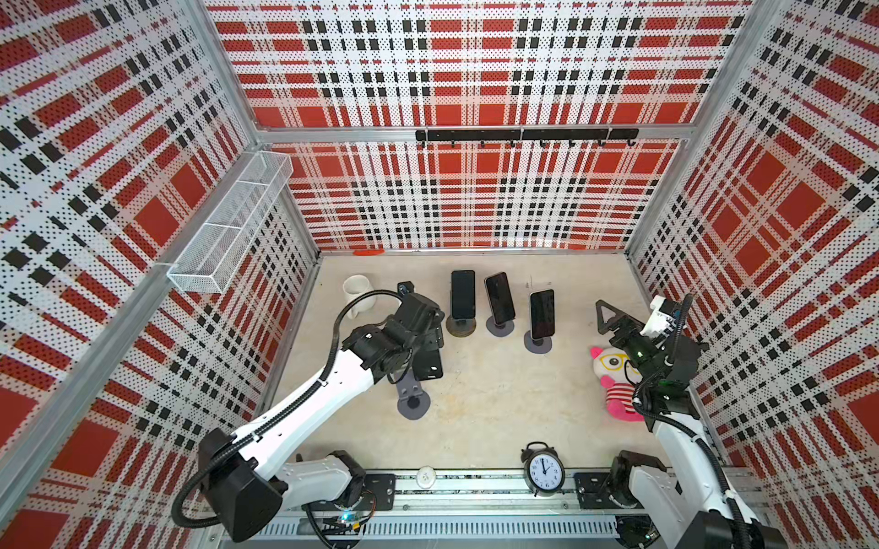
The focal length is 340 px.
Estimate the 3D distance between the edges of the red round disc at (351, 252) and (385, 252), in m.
0.12
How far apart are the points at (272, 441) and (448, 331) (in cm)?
63.7
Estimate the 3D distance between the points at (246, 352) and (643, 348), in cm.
96.3
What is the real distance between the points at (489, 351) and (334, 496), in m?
0.53
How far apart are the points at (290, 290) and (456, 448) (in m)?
0.75
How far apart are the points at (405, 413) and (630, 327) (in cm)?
57.9
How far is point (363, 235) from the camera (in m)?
1.23
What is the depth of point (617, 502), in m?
0.72
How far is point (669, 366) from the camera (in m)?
0.58
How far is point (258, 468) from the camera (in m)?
0.39
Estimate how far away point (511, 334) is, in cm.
101.5
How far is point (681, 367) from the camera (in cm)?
57.2
